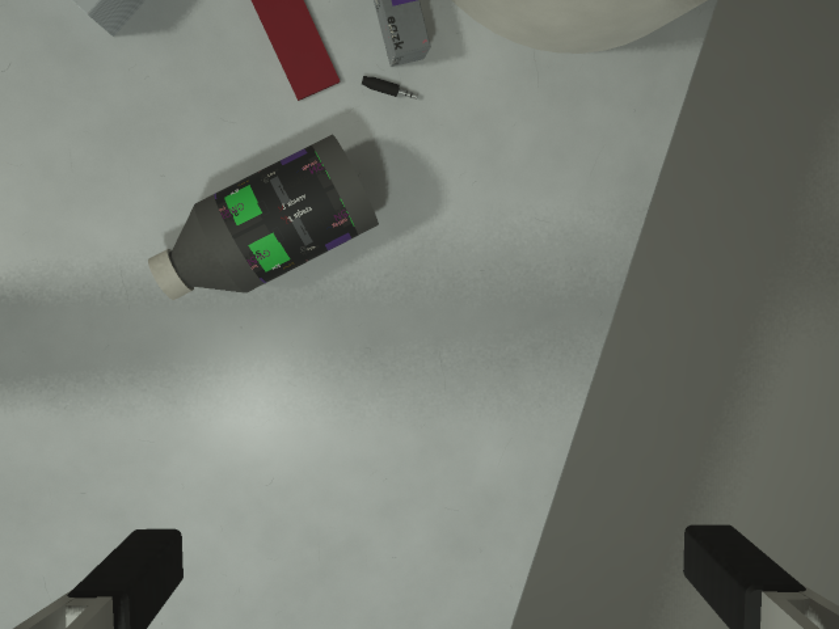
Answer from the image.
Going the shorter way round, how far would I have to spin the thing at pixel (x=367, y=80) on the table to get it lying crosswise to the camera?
approx. 15°

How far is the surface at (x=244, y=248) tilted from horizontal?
approx. 13°

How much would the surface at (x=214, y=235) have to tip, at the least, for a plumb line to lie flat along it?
approx. 76°

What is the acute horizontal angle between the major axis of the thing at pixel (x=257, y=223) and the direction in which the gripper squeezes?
approx. 27°

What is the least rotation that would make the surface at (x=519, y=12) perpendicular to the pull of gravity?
approx. 90°

